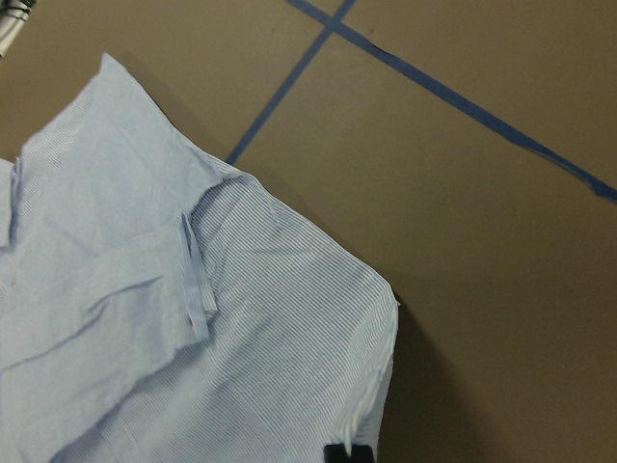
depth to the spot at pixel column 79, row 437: 42.4cm.
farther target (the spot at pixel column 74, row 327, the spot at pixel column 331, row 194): The spot at pixel column 74, row 327.
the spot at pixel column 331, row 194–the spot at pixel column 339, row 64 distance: 11.8cm.
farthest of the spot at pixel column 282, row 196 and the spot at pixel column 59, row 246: The spot at pixel column 59, row 246.
